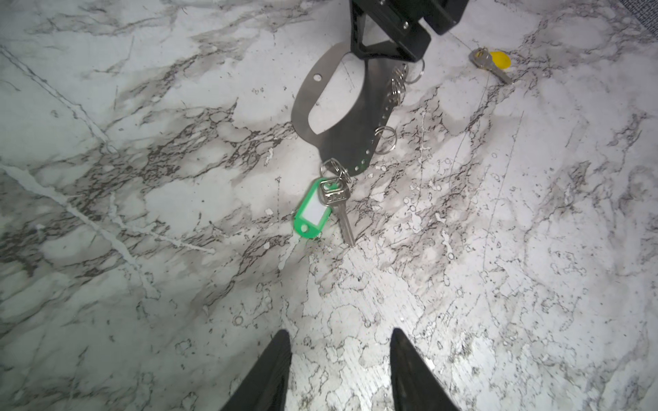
Which direction along the image's vertical axis must the gripper shift to point at the yellow tag at pixel x=501, y=59? up
How far should you strafe to line up with the yellow tag at pixel x=501, y=59 (inches)? 7.6 to the right
How far in front of the end effector tip, along its axis, is the green plastic key tag at pixel x=314, y=213 (inches)? Digits only. 3.8
What's the approach-axis offset to the yellow tag at pixel x=501, y=59 from the fingertips (inches)? Digits only. 9.8
What's the sideways correction so the jaws line up with the green plastic key tag at pixel x=314, y=213 (inches)? 0.7 to the left
Compute the up-down displacement of the green plastic key tag at pixel x=314, y=213 from the gripper's pointing axis in the tool frame. I need it in inches. 0.3 up
